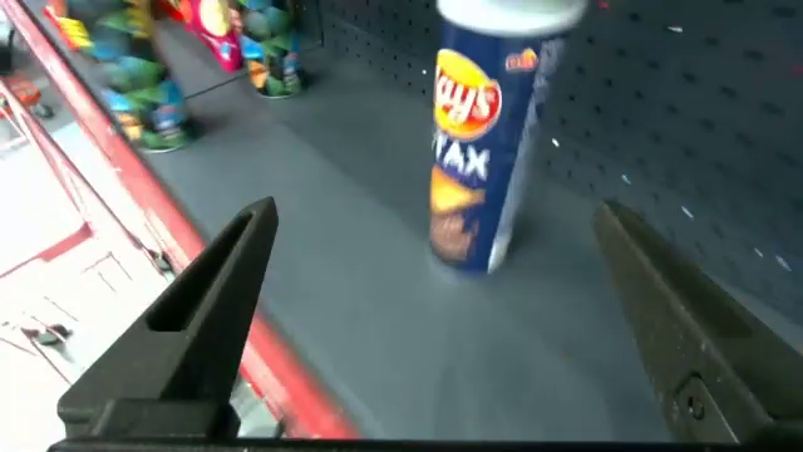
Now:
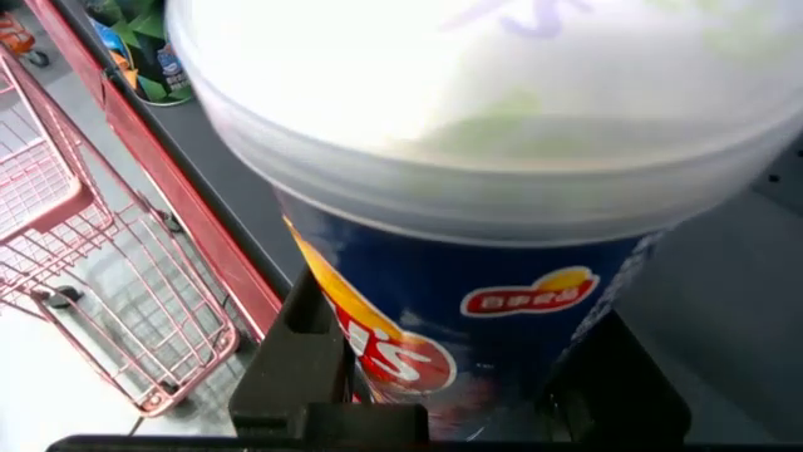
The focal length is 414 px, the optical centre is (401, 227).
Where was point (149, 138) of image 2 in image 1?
[145, 188]
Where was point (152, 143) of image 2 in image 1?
[147, 192]
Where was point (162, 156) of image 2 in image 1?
[154, 201]
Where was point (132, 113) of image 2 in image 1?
[132, 170]
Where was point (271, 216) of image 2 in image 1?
hidden
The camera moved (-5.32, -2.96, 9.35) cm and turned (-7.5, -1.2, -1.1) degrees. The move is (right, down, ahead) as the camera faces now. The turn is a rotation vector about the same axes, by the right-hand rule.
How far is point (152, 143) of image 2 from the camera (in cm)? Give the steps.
In image 1: (147, 192)
Lens distortion: small
Corrected for the turn = (147, 192) rotated by (7.5, 1.2, 1.1) degrees = (155, 132)
Disparity in y = 132 - 143 = -11 px
Pixels from centre = 132 - 227 = -95 px
Depth = (focal length · move down - pixels from centre · move ahead) / disparity = (414 · (-2.96) - (-95) · 9.35) / (-11) = (-1225.44 - (-888.25)) / (-11) = -337.19 / (-11) = 30.7 cm
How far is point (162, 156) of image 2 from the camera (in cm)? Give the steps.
In image 1: (154, 201)
Lens distortion: small
Corrected for the turn = (154, 201) rotated by (7.5, 1.2, 1.1) degrees = (162, 142)
Disparity in y = 142 - 156 = -14 px
Pixels from centre = 142 - 227 = -85 px
Depth = (focal length · move down - pixels from centre · move ahead) / disparity = (414 · (-2.96) - (-85) · 9.35) / (-14) = (-1225.44 - (-794.75)) / (-14) = -430.69 / (-14) = 30.8 cm
